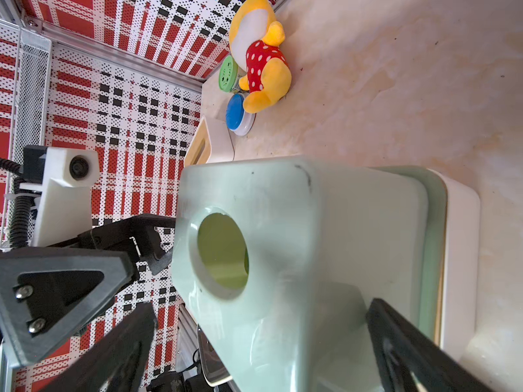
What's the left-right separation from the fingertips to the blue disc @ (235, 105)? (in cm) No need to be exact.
left 5 cm

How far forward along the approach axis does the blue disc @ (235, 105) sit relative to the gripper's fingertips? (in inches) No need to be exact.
17 in

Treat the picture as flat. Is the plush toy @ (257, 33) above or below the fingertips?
above

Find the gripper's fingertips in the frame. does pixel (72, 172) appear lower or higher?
higher

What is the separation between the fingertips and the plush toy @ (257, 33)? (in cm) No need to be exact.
40 cm

